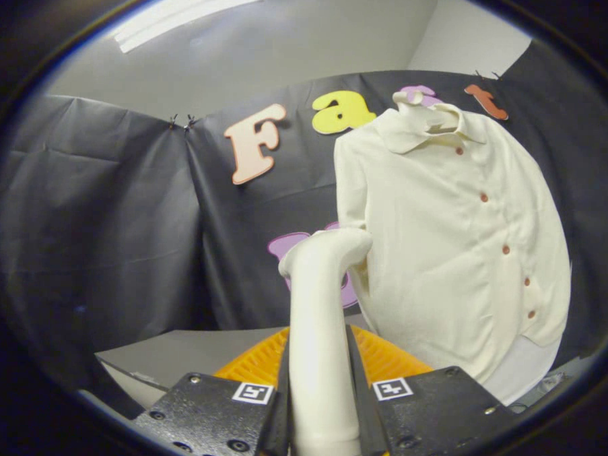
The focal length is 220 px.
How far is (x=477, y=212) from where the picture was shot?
25.5 centimetres

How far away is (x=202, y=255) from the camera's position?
691 mm

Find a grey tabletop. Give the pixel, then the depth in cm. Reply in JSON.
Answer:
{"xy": [178, 358], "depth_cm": 25.5}

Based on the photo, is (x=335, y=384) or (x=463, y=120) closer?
(x=335, y=384)

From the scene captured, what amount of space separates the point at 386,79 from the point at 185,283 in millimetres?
1224

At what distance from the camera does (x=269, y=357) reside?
9.6 cm

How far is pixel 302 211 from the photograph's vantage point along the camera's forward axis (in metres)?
0.70

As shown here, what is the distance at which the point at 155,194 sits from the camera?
0.64m

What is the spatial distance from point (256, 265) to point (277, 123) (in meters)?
0.61

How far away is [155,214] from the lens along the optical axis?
61.7 cm

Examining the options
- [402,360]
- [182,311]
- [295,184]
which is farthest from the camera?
[295,184]

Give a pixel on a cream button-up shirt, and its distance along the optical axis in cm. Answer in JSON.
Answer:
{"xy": [460, 240], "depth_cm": 25.3}

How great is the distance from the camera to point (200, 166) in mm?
799

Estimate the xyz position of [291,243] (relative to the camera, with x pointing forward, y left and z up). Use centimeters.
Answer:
(70.0, 4.1, -5.6)

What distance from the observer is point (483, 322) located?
0.20 meters

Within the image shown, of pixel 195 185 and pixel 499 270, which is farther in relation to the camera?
pixel 195 185

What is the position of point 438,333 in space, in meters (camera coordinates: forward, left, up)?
(0.224, -0.179, -0.164)

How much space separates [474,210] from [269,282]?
63.2cm

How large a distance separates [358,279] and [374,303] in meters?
0.05

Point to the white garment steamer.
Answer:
[320, 335]
